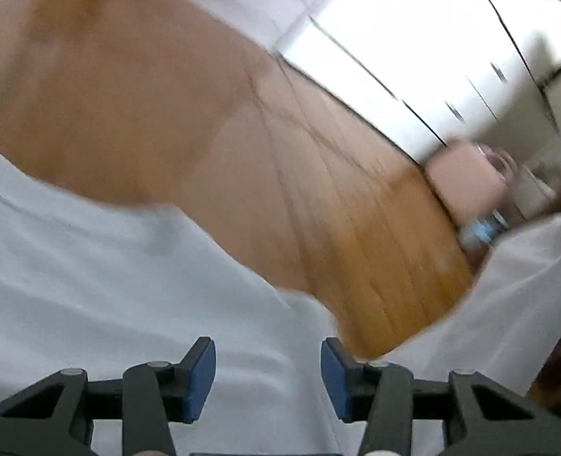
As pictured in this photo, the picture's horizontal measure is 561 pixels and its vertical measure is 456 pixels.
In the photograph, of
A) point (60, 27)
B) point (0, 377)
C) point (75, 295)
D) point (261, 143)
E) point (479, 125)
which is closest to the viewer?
point (0, 377)

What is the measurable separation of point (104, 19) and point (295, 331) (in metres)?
0.479

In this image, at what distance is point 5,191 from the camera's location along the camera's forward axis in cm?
20.1

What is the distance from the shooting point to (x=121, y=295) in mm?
214

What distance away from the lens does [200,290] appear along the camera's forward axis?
0.255 m

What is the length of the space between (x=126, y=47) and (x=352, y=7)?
65.8cm

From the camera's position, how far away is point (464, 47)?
3.316 feet

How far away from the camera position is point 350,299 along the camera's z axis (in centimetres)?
41.6

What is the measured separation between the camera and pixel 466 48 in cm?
101.2

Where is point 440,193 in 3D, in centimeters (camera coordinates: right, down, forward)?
(51.1, -11.6, 120.8)

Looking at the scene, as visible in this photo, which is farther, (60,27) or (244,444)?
(60,27)

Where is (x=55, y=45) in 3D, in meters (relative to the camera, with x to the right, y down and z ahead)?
(-0.237, -0.202, 0.349)

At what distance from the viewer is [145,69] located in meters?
0.443

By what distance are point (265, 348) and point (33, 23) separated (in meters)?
0.426

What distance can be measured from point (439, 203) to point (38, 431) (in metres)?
1.196

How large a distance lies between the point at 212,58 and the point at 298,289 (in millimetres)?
445

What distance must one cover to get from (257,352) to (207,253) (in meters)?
0.077

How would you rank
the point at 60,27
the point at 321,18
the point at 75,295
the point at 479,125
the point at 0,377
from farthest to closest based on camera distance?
the point at 479,125
the point at 321,18
the point at 60,27
the point at 75,295
the point at 0,377

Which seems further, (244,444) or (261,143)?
(261,143)

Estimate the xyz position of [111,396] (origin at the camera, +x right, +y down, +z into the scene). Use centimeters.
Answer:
(-4.0, 3.9, 8.3)

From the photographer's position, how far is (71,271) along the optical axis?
7.98 inches

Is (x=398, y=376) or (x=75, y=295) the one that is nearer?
(x=398, y=376)

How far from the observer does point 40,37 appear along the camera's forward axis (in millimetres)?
340
